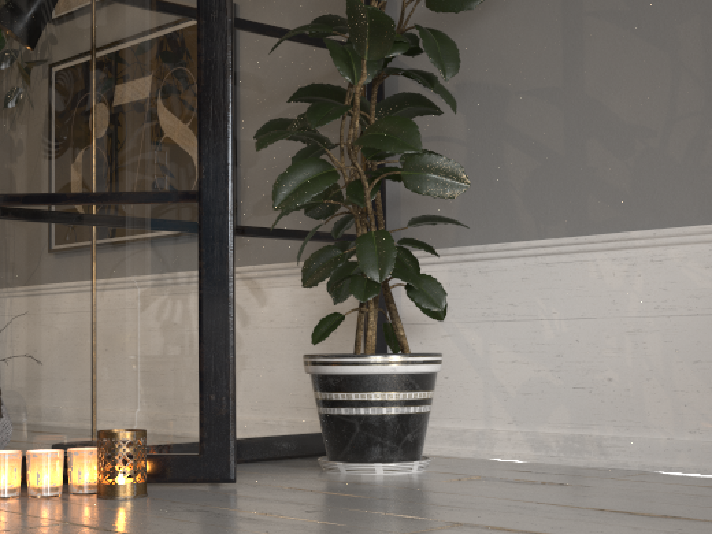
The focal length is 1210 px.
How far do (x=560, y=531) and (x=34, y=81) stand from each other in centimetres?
159

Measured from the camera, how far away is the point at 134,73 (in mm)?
2781

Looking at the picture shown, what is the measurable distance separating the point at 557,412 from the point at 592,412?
108 millimetres

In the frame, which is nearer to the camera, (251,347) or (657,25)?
(657,25)

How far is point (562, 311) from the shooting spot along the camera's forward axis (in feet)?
10.7

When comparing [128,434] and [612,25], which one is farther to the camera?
[612,25]

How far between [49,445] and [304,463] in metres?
0.79

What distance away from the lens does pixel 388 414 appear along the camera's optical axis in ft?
9.72

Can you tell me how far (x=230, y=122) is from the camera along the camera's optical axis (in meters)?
2.76

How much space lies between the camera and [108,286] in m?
2.75

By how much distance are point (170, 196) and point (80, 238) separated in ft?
0.75

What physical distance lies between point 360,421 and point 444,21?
4.24 ft

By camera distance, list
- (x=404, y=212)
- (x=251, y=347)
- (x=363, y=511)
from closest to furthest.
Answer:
1. (x=363, y=511)
2. (x=251, y=347)
3. (x=404, y=212)

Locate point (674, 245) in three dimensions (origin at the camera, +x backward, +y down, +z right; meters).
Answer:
(-3.02, -0.05, 0.78)

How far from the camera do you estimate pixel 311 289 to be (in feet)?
11.5

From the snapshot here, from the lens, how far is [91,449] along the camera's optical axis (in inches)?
104

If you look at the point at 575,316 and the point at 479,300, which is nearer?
the point at 575,316

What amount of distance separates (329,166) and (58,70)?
67cm

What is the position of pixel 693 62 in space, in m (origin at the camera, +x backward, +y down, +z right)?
(-3.00, -0.50, 0.83)

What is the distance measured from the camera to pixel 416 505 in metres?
2.37

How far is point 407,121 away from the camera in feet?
8.96

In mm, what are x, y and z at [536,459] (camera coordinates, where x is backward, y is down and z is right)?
(-3261, 516, 481)

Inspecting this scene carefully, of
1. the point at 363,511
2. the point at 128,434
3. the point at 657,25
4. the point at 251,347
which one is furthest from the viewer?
the point at 251,347
